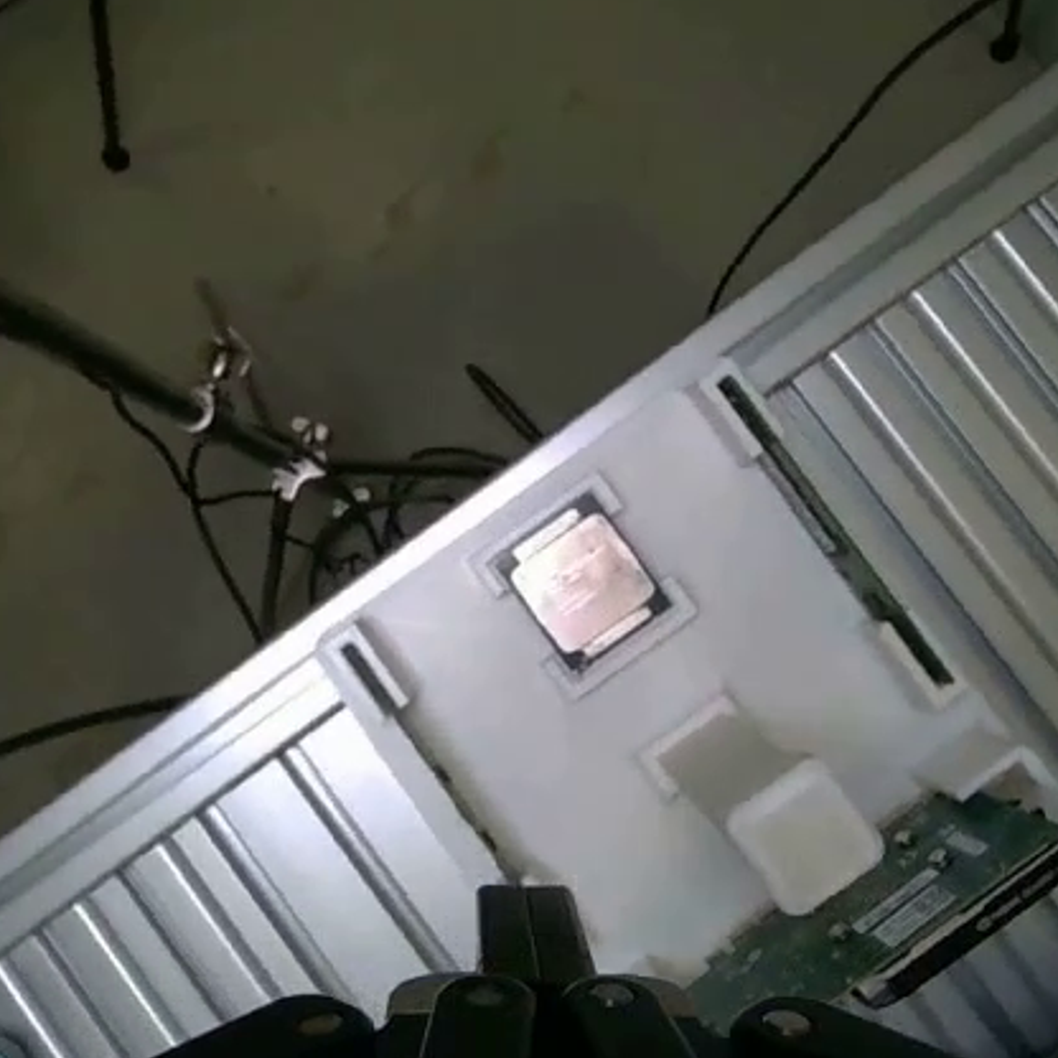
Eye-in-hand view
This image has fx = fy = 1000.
Suppose a robot labels objects in order along a horizontal pass, and the processor chip at [583, 588] gets an earlier label than the ram. Did it start at the right or left?
Answer:
Left.
Which sideways nudge to the ram is the risky one with the processor chip at [583, 588] nearby, right or left from the camera's view?
Answer:
Left.
